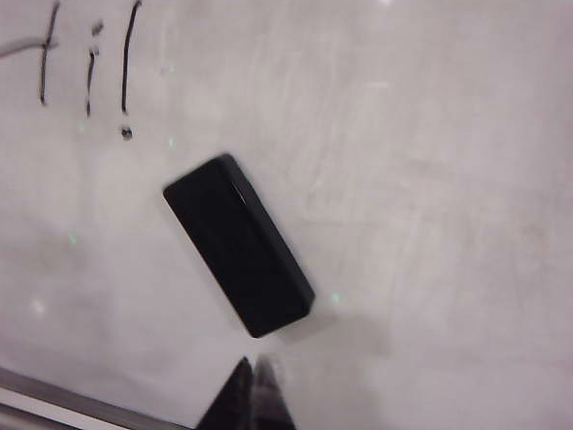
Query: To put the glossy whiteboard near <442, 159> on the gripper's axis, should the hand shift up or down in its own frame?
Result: down
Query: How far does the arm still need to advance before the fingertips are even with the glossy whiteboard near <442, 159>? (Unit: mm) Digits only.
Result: 191
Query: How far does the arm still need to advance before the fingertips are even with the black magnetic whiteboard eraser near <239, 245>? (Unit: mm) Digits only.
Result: 171
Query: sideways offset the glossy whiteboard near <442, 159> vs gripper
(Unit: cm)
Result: 10.1 right
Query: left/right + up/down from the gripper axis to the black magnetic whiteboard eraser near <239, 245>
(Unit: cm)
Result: 2.9 left and 10.0 down
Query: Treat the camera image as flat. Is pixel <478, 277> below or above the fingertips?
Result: above
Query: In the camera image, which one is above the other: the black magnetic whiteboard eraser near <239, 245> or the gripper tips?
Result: the black magnetic whiteboard eraser near <239, 245>
